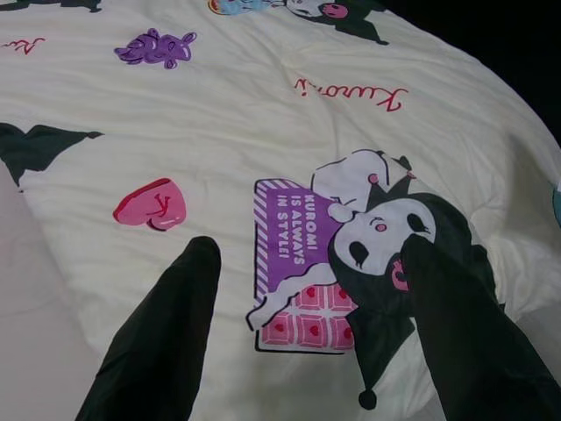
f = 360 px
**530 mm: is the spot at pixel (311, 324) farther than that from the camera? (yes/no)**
no

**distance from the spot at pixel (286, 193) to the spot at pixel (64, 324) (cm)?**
approximately 25.3 cm

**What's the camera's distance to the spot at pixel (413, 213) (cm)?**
approximately 34.8 cm

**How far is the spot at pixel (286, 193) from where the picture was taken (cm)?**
approximately 36.1 cm

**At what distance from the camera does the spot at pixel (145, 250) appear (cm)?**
approximately 32.9 cm

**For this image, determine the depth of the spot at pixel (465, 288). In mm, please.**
approximately 80 mm

